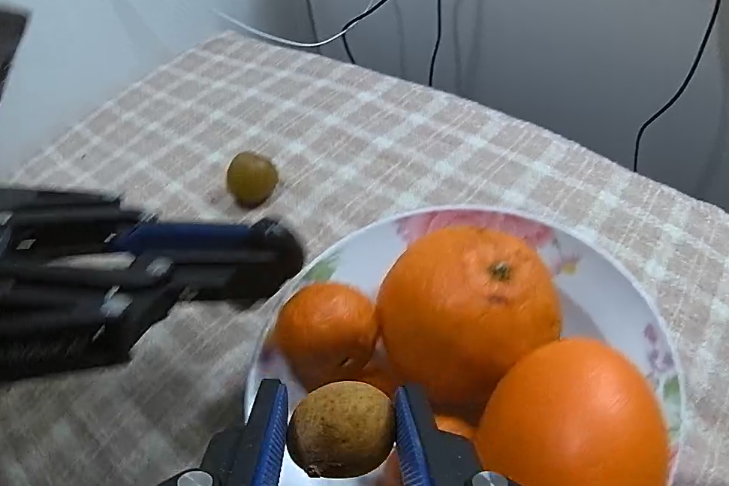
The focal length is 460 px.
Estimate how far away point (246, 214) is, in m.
0.286
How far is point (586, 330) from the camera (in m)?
0.186
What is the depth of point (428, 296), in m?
0.160
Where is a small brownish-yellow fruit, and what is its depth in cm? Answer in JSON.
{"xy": [341, 429], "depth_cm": 11.0}
